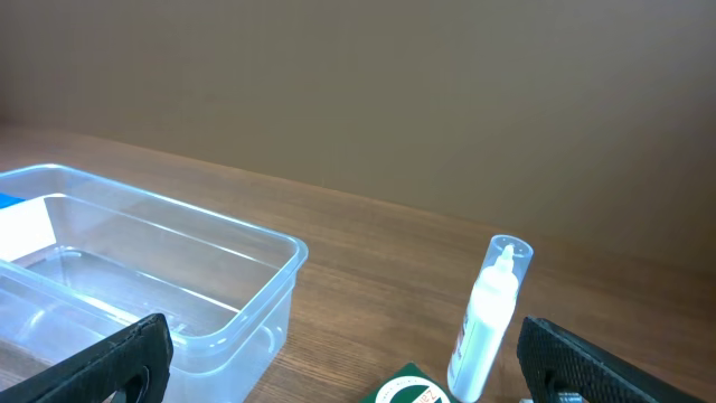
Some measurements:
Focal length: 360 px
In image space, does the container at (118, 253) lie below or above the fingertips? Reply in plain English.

The container at (118, 253) appears above the fingertips in the image.

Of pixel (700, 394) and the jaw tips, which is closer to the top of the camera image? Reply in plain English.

The jaw tips are nearer the top of the camera image than pixel (700, 394).

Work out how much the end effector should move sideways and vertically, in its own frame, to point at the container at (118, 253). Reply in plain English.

Go 0.263 metres left and 0.147 metres down.

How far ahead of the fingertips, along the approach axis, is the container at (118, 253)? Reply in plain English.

0.263 metres in the pointing direction.

